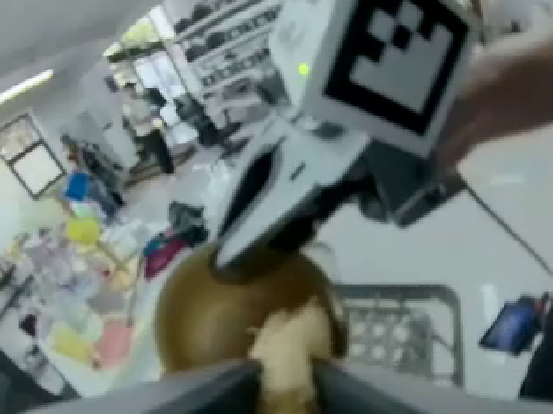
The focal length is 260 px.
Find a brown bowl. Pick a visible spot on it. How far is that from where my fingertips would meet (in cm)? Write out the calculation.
Where the fingertips would meet: at (299, 349), depth ≈ 11.0 cm
Brown bowl: at (210, 317), depth ≈ 16.1 cm
Forward = object depth - fingertip depth = 16.1 - 11.0 = 5.1 cm
Right of the fingertips ≈ -5.3 cm
Down from the fingertips ≈ 0.4 cm
Distance = sqrt(forward^2 + right^2 + down^2) = sqrt(5.1^2 + (-5.3)^2 + 0.4^2) = 7.4 cm
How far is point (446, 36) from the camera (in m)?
0.07
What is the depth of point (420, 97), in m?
0.09
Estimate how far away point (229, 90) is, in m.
3.39
